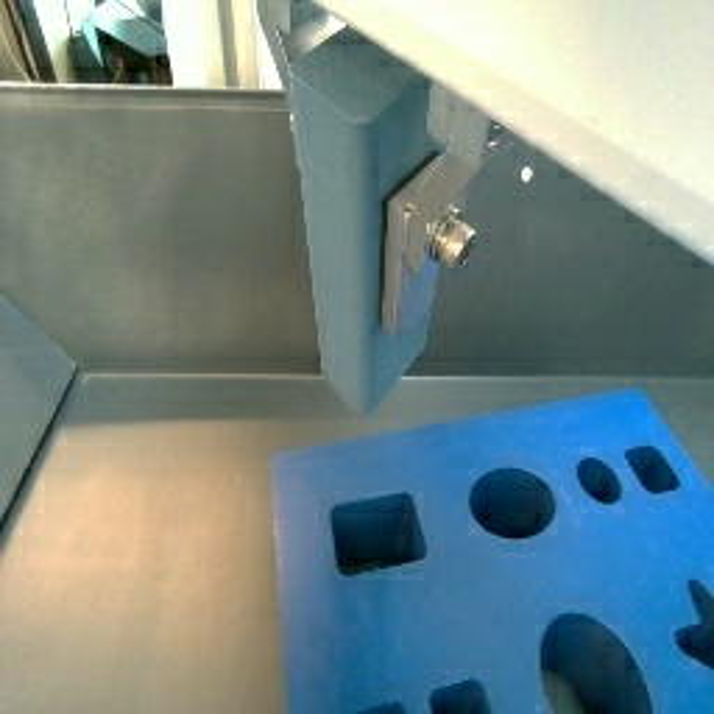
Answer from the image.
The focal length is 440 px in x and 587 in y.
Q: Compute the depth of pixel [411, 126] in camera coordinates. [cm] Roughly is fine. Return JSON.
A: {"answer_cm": 11}
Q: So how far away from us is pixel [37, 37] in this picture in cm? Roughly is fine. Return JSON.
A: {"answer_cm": 180}
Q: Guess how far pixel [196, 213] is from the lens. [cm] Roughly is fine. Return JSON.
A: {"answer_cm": 29}
